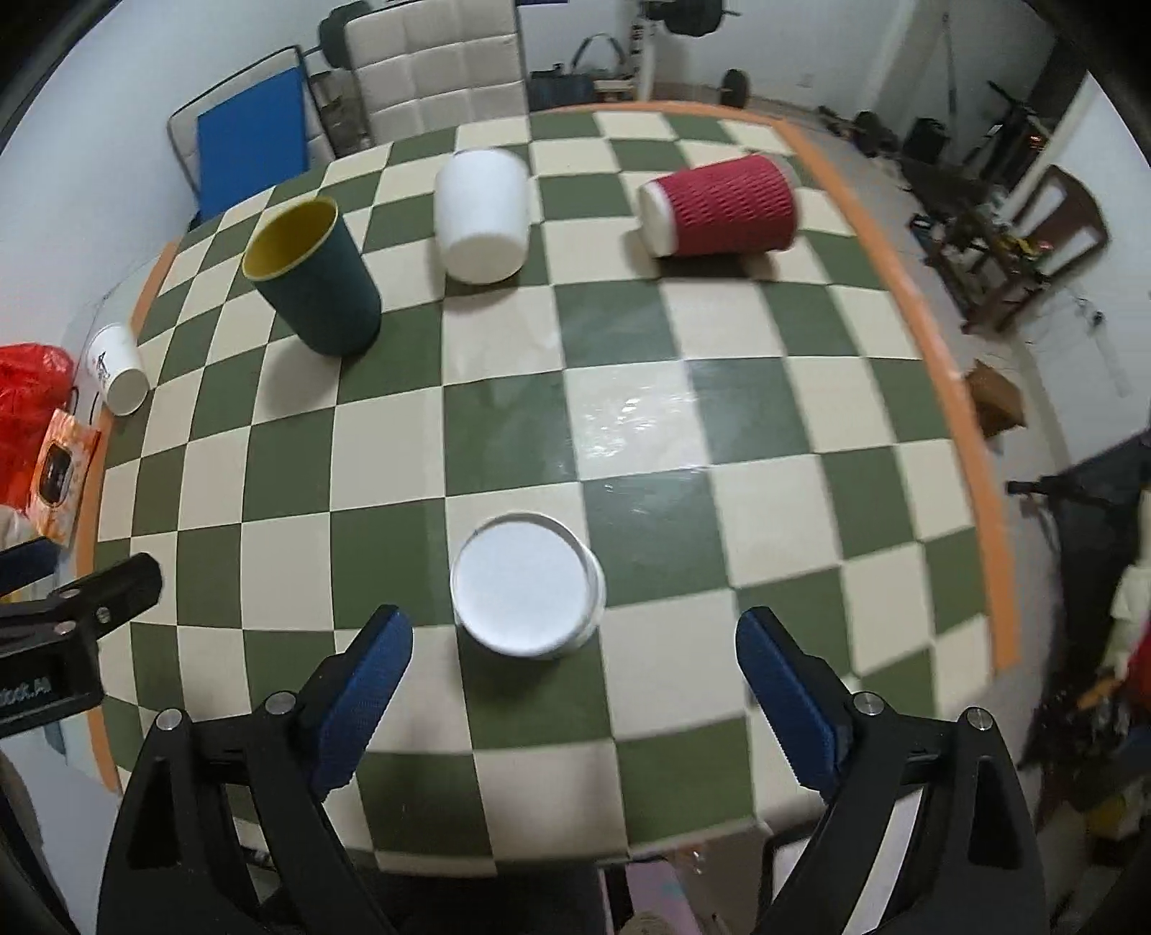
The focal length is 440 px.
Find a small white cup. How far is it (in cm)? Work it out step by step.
Location: (528, 596)
Edges: (527, 513), (527, 658)
Size in pixels = 658 - 513 = 145 px
Actual size ≈ 5.5 cm
Distance = focal length · actual size / size in pixels = 440 · 5.5 / 145 = 16.7 cm
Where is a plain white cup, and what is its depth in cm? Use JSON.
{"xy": [482, 213], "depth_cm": 25.0}
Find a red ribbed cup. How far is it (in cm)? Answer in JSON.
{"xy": [721, 207], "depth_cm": 25.5}
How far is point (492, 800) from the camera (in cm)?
20.9
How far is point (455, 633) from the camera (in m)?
0.24
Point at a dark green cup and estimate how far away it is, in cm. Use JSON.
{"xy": [312, 276], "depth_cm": 20.4}
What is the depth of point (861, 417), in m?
0.28
